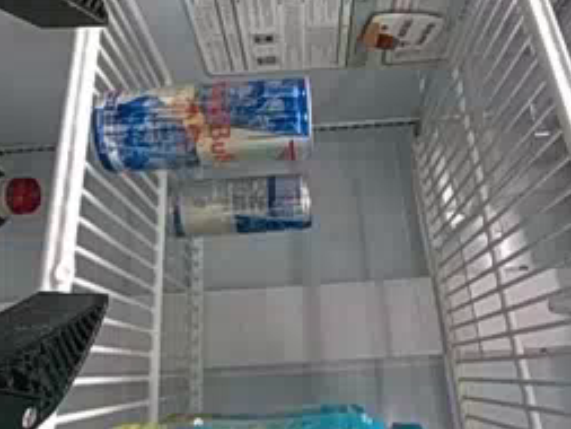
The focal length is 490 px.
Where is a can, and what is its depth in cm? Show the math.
Location: (220, 123)
Edges: (93, 132), (309, 118)
Size in the image = √((309 - 93)² + (132 - 118)²) = 216 px
Actual size ≈ 12.9 cm
Depth = focal length × actual size / size in the image = 490 × 12.9 / 216 = 29.3 cm
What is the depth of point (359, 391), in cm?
52.8
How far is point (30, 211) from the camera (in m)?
0.500
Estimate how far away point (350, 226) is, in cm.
60.5
